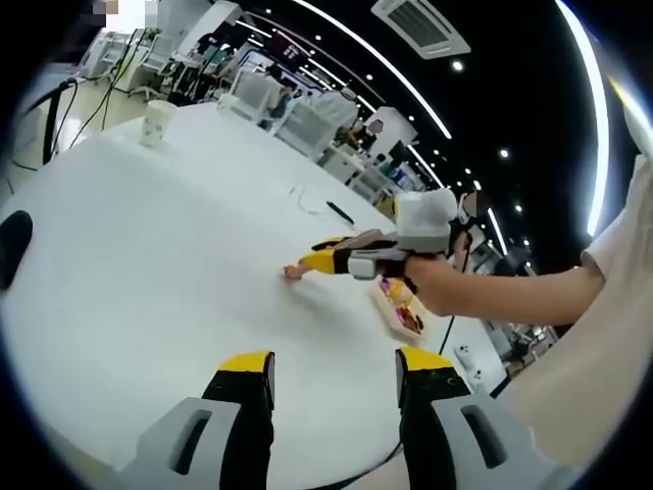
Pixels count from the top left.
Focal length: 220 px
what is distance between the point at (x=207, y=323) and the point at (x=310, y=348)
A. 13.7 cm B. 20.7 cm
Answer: A.
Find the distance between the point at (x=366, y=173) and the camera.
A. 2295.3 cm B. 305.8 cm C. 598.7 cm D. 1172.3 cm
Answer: B.
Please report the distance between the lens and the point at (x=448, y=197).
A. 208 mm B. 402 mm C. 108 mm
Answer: A.
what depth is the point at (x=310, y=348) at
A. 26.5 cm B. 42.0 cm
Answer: A.
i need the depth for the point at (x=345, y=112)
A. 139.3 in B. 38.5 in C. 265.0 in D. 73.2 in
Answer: D.
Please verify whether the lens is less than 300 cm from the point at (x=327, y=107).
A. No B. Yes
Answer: B.
